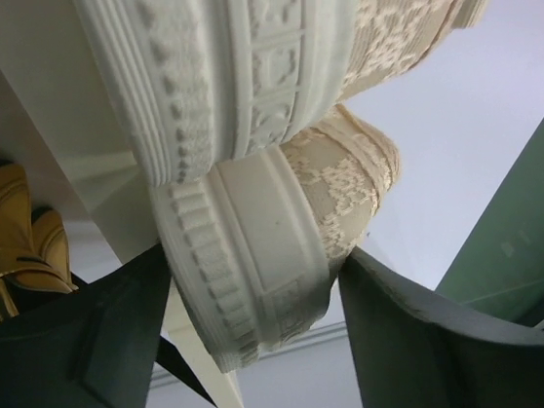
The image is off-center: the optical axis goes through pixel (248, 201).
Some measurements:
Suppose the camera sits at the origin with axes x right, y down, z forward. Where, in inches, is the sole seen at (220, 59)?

(-0.2, -0.8, 2.3)

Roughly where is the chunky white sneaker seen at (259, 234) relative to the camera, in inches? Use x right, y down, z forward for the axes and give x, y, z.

(0.1, 0.3, 4.0)

